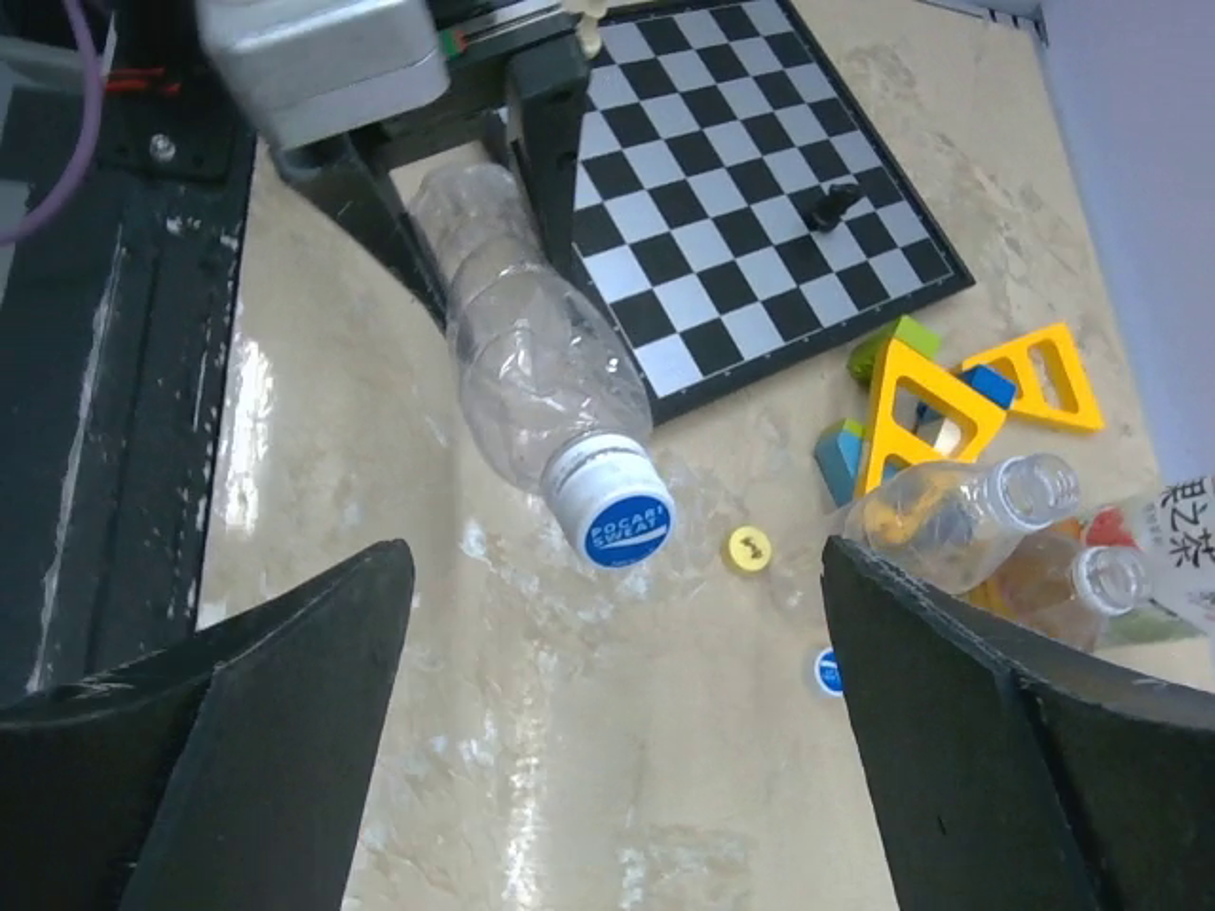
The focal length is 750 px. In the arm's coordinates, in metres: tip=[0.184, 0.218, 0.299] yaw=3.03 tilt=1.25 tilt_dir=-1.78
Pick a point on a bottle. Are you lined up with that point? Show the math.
Bottle: pixel (555, 403)
Going straight down, the gripper lands at: (467, 678)
Error right in the picture ≈ -0.003 m
Error up in the picture ≈ 0.057 m
Picture right, in the arm's axes = (cos(yaw), sin(yaw)) = (cos(3.03), sin(3.03)) = (-0.994, 0.111)
Picture up, in the arm's axes = (-sin(yaw), cos(yaw)) = (-0.111, -0.994)
Move = error right × picture right + error up × picture up = -0.003 × (-0.994, 0.111) + 0.057 × (-0.111, -0.994) = (-0.003, -0.057) m
Target = tip + move = (0.184, 0.218) + (-0.003, -0.057) = (0.181, 0.161) m
Distance to move = √((-0.003)² + (-0.057)²) = 0.057 m
Lined up (within 0.02 m)? 0.057 ≥ 0.02, so no
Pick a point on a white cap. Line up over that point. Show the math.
White cap: pixel (610, 501)
Going straight down, the gripper lands at: (467, 678)
Error right in the picture ≈ 0.009 m
Error up in the picture ≈ 0.022 m
Picture right, in the arm's axes = (cos(yaw), sin(yaw)) = (cos(3.03), sin(3.03)) = (-0.994, 0.111)
Picture up, in the arm's axes = (-sin(yaw), cos(yaw)) = (-0.111, -0.994)
Move = error right × picture right + error up × picture up = 0.009 × (-0.994, 0.111) + 0.022 × (-0.111, -0.994) = (-0.011, -0.021) m
Target = tip + move = (0.184, 0.218) + (-0.011, -0.021) = (0.173, 0.197) m
Distance to move = √((-0.011)² + (-0.021)²) = 0.024 m
Already lined up (within 0.02 m)? 0.024 ≥ 0.02, so no
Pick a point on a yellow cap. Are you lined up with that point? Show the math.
Yellow cap: pixel (748, 549)
Going straight down, the gripper lands at: (467, 678)
Error right in the picture ≈ 0.168 m
Error up in the picture ≈ 0.082 m
Picture right, in the arm's axes = (cos(yaw), sin(yaw)) = (cos(3.03), sin(3.03)) = (-0.994, 0.111)
Picture up, in the arm's axes = (-sin(yaw), cos(yaw)) = (-0.111, -0.994)
Move = error right × picture right + error up × picture up = 0.168 × (-0.994, 0.111) + 0.082 × (-0.111, -0.994) = (-0.176, -0.063) m
Target = tip + move = (0.184, 0.218) + (-0.176, -0.063) = (0.008, 0.155) m
Distance to move = √((-0.176)² + (-0.063)²) = 0.187 m
Lined up (within 0.02 m)? 0.187 ≥ 0.02, so no
